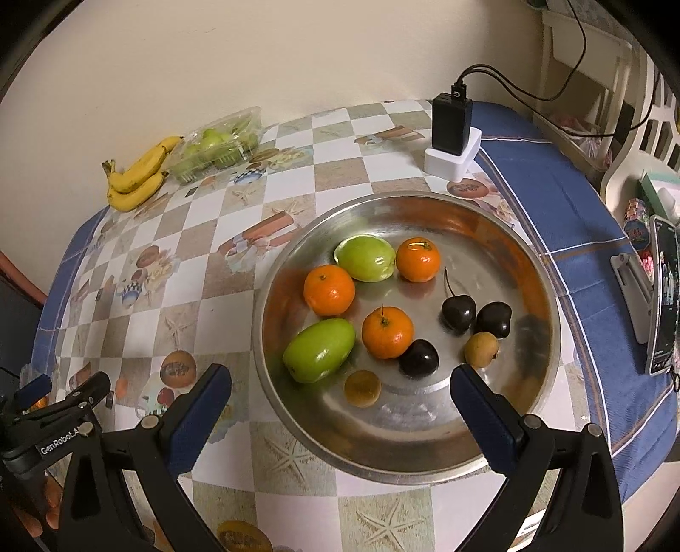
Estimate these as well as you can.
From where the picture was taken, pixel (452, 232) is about 0.22 m away.
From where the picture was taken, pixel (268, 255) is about 0.26 m away.
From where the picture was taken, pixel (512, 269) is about 0.19 m away.
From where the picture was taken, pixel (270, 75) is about 0.34 m away.
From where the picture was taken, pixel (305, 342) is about 0.17 m away.
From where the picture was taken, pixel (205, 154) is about 0.35 m away.
